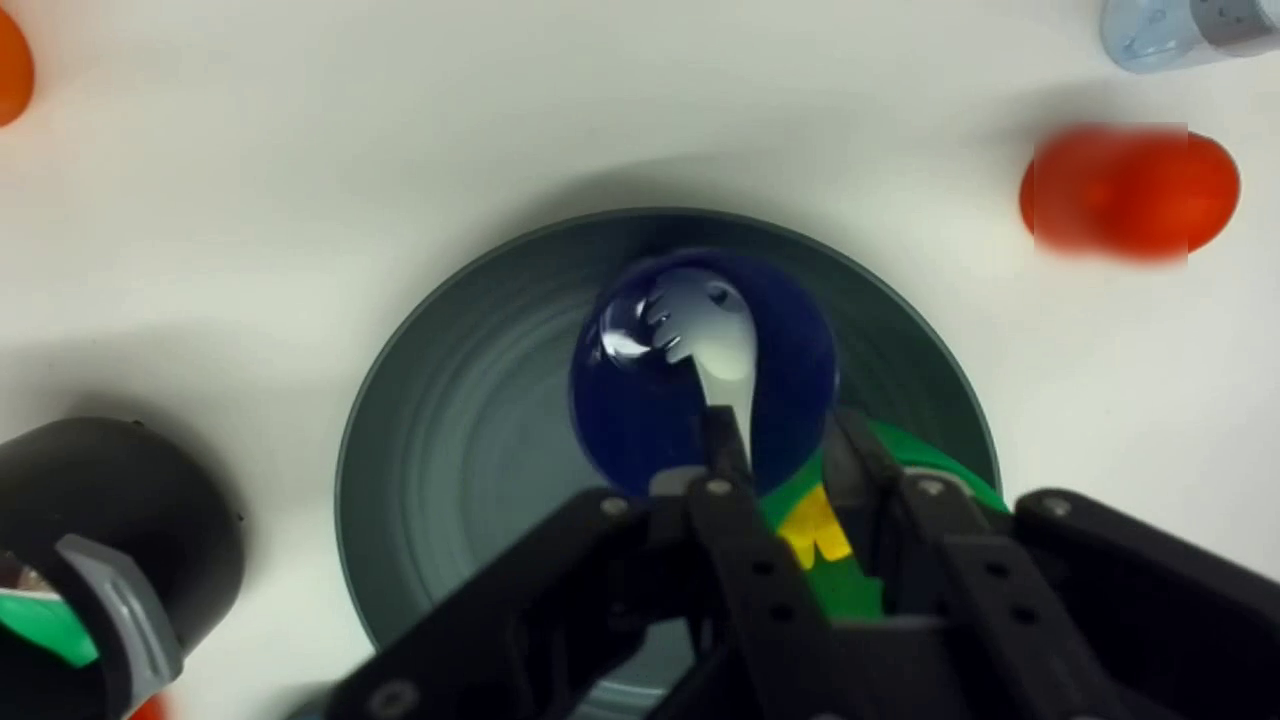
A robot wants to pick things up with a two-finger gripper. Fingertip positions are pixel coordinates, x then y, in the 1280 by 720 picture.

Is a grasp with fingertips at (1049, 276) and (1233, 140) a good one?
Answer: Yes

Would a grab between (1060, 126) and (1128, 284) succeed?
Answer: Yes

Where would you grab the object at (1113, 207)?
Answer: [[1096, 287], [1147, 95]]

